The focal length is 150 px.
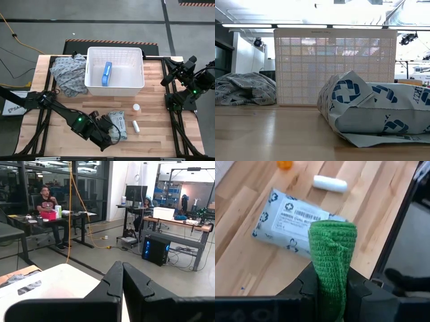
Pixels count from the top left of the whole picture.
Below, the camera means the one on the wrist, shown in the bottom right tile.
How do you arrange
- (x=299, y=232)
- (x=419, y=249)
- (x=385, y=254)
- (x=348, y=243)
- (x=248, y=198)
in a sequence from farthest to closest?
(x=419, y=249) > (x=385, y=254) > (x=248, y=198) > (x=299, y=232) > (x=348, y=243)

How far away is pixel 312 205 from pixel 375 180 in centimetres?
18.3

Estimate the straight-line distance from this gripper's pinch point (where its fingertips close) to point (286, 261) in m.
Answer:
0.23

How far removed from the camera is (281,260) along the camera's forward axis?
31.7 centimetres

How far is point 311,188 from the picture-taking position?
35.4cm

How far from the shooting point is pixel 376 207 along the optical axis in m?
0.38

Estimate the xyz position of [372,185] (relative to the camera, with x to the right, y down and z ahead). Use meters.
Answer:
(0.130, -0.146, 0.385)

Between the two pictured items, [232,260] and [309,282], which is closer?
[309,282]

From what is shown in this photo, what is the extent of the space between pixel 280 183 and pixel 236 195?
102 mm

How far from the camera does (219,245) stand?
299 millimetres

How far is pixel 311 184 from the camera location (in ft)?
1.17

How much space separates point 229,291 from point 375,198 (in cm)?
40.4

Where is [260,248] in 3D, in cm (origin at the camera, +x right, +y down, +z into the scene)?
(-13.7, 1.6, 31.3)

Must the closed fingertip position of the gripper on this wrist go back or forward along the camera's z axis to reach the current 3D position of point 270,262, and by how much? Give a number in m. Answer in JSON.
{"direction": "forward", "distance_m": 0.203}

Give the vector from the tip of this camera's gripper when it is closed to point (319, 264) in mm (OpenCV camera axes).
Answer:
(-7, -7, -27)

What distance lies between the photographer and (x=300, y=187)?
0.35 metres

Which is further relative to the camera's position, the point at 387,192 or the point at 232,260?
the point at 387,192

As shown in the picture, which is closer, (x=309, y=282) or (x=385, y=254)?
(x=309, y=282)

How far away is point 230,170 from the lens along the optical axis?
326mm

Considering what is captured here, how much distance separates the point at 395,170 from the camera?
1.328ft

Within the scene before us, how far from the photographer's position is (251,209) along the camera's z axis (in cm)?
32.2

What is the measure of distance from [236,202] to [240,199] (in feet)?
0.04

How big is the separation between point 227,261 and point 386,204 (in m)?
0.41

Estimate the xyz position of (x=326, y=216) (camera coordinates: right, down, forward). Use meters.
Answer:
(0.007, -0.052, 0.308)

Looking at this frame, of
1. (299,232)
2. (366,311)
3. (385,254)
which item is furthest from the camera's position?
(385,254)

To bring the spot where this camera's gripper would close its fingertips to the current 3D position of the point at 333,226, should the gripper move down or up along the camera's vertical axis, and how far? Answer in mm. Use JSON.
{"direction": "up", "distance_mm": 28}
